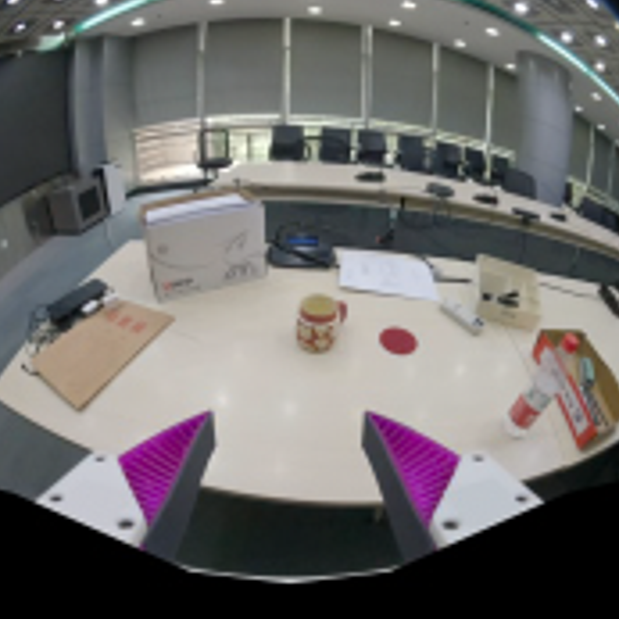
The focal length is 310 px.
Q: What's the distance to the flat red disc at 398,341 from the camera position? No need to be exact. Spell it out.
A: Six hundred ninety-four millimetres.
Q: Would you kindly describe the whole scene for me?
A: This is a wide-angle view of a meeting room, with a pale table in front and a long curved table lined with dark chairs behind it. Various items are spread over the near table, including boxes, papers and a bottle. Two gripper fingers with purple ridged inner surfaces reach in from the bottom of the view.
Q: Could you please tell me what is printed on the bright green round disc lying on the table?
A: The round disc on the table is actually red, and no printing can be made out on it.
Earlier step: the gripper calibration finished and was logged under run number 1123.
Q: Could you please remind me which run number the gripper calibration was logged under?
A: The gripper calibration was logged under run number 1123.
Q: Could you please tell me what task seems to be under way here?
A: Possibly moving a mug onto a coaster
